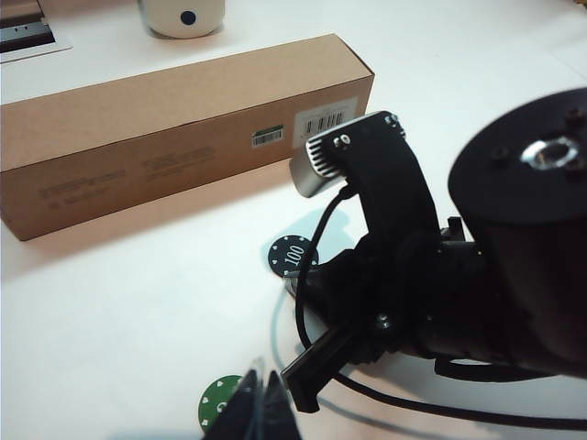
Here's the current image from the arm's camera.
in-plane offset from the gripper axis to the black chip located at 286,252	left 0.4 cm, down 9.5 cm
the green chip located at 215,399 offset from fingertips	left 4.4 cm, down 13.8 cm, forward 10.4 cm
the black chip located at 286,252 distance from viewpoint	31.6 cm
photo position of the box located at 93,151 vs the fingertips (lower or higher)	higher
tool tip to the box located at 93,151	23.4 cm
